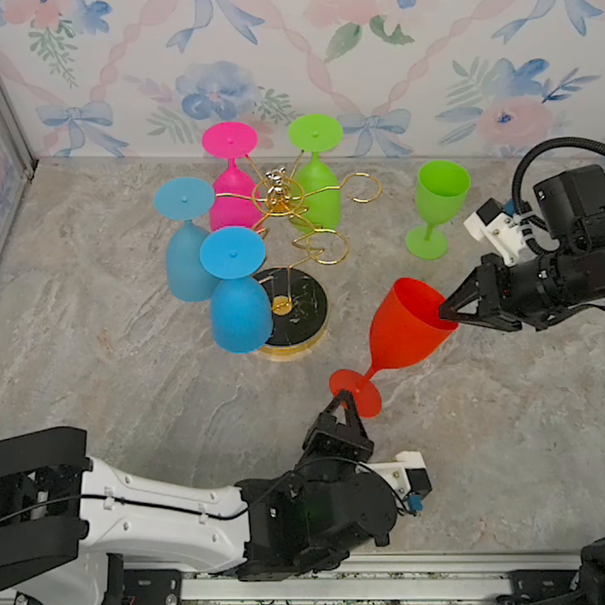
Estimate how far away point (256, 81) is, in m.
1.13
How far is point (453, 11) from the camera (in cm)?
102.4
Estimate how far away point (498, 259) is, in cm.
66.3
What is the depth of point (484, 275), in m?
0.68
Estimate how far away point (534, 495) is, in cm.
84.7
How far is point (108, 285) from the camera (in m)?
1.05
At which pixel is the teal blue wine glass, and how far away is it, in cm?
(186, 200), 77.3 cm
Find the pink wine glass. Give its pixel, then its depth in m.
(236, 200), 0.775 m
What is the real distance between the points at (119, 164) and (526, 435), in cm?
87.3
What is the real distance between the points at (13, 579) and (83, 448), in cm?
9.2
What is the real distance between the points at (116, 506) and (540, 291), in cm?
43.9
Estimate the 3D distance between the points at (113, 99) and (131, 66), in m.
0.09
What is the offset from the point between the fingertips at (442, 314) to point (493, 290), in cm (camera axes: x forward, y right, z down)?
-9.6, 2.9, -3.8
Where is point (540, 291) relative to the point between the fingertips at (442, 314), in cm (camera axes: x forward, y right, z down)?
-10.8, 7.2, -3.8
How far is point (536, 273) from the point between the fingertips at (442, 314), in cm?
13.6
